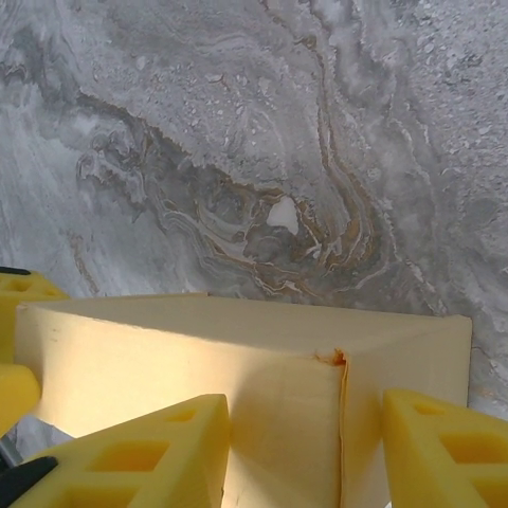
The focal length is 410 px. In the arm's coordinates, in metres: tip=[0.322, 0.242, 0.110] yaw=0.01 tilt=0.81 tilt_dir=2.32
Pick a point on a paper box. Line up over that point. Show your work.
Paper box: at (302, 370)
Going straight down, the gripper lands at: (304, 410)
Gap right in the image ≈ 0.003 m
Gap up in the image ≈ 0.010 m
Image right, in the arm's axes = (cos(yaw), sin(yaw)) = (cos(0.01), sin(0.01)) = (1.000, 0.010)
Image up, in the arm's axes = (-sin(yaw), cos(yaw)) = (-0.010, 1.000)
Move = gap right · image right + gap up · image up = 0.003 · (1.000, 0.010) + 0.010 · (-0.010, 1.000) = (0.003, 0.010) m
Target = tip + move = (0.322, 0.242) + (0.003, 0.010) = (0.325, 0.252) m
Length of the move = √(0.003² + 0.010²) = 0.010 m
Lined up already (within 0.02 m)? 0.010 < 0.02, so yes
